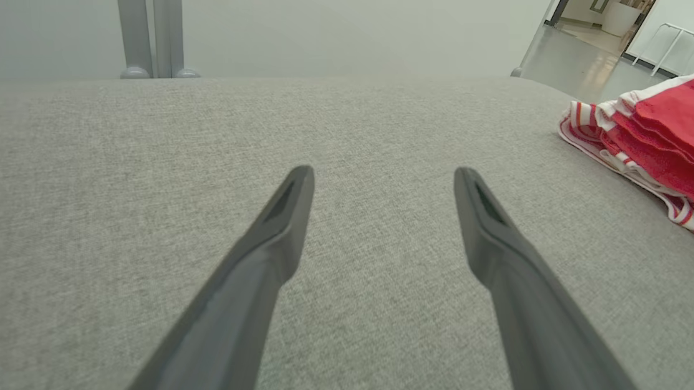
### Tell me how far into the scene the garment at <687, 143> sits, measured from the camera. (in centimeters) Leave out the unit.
24.4

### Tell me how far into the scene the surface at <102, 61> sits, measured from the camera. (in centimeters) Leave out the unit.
50.0

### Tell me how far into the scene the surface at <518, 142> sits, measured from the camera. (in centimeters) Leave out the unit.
29.2

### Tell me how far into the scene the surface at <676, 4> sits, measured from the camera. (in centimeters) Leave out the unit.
277.6

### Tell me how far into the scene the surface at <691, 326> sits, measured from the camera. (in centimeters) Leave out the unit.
17.5

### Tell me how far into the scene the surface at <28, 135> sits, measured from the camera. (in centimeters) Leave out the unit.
18.2

